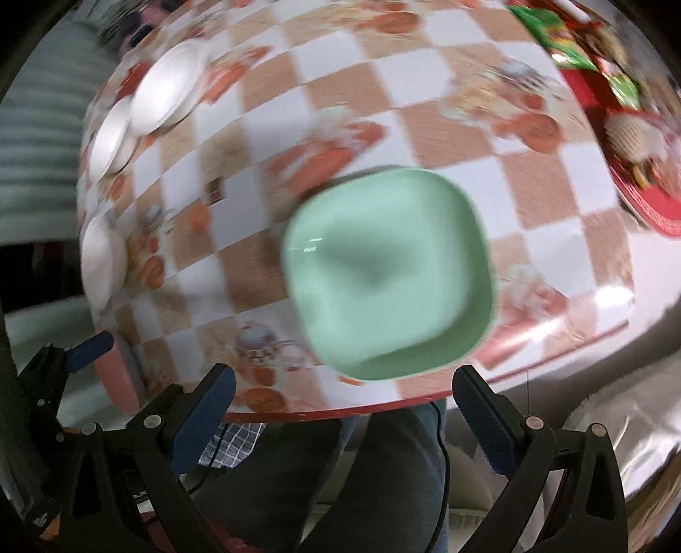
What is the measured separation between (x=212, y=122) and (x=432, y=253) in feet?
0.85

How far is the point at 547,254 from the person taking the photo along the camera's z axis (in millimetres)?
158

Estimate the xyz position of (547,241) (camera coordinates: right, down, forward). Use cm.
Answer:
(16.0, -3.8, 15.6)

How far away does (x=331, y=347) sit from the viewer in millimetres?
206

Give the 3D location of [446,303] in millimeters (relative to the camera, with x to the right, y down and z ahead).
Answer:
(77, 10, 184)

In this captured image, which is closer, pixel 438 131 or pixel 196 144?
pixel 438 131

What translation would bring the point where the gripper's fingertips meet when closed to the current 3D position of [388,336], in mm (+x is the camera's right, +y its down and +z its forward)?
(34, -1, 70)

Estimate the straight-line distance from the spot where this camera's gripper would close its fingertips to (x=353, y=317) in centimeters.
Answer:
7.7

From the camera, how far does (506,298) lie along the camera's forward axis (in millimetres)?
174

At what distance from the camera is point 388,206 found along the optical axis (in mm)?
182

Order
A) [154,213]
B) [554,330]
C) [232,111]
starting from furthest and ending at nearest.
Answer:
[154,213]
[232,111]
[554,330]

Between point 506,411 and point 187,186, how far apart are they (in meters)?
0.32

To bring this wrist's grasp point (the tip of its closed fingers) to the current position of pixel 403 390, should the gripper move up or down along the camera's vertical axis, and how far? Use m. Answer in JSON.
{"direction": "down", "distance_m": 0.049}

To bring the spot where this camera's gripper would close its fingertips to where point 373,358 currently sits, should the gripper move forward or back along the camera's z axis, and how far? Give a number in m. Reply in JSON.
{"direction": "forward", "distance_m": 0.071}

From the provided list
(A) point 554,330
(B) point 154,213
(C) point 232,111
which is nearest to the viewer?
(A) point 554,330

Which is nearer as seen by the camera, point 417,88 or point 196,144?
point 417,88

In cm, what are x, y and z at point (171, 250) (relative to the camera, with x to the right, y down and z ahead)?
(-19.6, -4.5, 25.3)

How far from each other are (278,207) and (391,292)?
11.7 cm

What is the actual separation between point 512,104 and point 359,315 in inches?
8.91

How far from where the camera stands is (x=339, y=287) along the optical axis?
0.20 meters

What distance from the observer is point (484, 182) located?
0.16 metres

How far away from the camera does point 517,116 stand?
0.14m

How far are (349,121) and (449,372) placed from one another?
223mm

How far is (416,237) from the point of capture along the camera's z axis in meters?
0.18

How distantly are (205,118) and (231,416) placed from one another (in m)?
0.34

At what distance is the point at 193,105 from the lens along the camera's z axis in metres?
0.21
